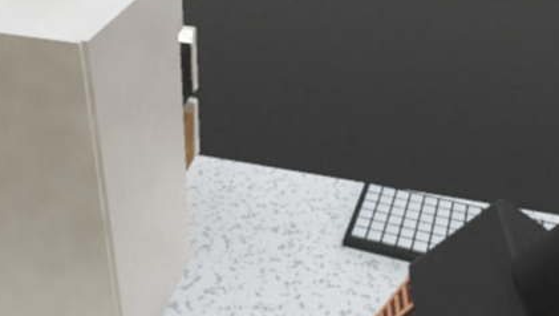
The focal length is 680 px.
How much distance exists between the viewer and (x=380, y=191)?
926 millimetres

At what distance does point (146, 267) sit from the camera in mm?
673

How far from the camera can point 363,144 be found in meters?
2.371

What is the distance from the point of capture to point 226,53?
2933 mm

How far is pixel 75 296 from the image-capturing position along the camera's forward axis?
625mm

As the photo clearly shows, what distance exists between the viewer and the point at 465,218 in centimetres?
88.6

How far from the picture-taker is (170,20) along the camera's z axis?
63.0 centimetres
